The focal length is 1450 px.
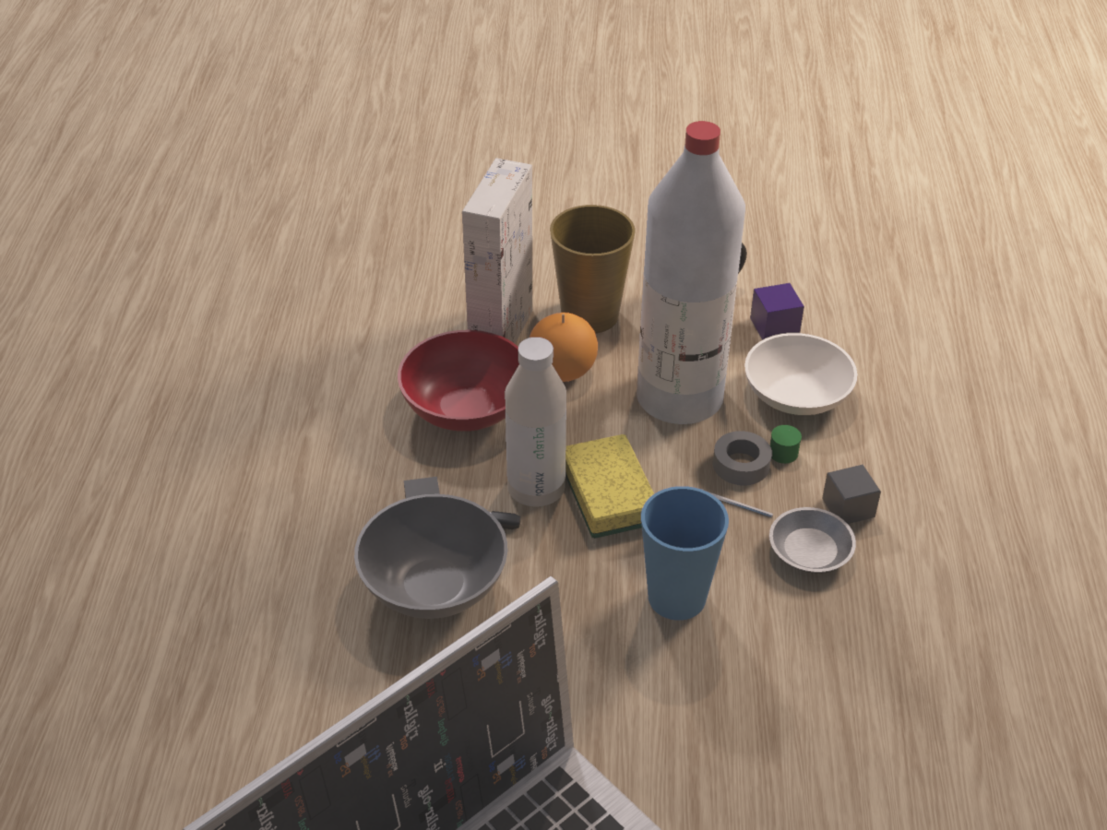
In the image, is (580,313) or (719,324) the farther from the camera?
(580,313)

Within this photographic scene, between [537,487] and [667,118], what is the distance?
691 mm

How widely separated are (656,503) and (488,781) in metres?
0.280

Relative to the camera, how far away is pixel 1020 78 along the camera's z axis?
1922 mm

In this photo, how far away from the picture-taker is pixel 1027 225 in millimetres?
1685

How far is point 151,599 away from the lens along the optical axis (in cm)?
127.7

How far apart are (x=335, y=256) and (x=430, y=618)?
0.550 meters

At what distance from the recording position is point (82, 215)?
169.1 centimetres

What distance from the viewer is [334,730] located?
948mm

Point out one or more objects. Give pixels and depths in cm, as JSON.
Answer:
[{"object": "bowl", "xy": [812, 539], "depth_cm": 132.6}]

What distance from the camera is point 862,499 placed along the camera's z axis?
132.6 cm

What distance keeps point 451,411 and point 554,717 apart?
0.418m

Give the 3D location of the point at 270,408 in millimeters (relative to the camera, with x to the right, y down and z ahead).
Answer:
(-283, -7, 1456)

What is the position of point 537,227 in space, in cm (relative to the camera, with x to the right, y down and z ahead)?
(-1.9, -21.7, 167.8)

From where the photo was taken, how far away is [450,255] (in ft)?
5.375

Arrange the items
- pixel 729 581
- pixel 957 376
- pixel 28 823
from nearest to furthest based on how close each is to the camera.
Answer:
pixel 28 823, pixel 729 581, pixel 957 376

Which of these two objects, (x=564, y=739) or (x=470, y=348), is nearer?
(x=564, y=739)

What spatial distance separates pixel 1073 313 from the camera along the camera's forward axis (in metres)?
1.570
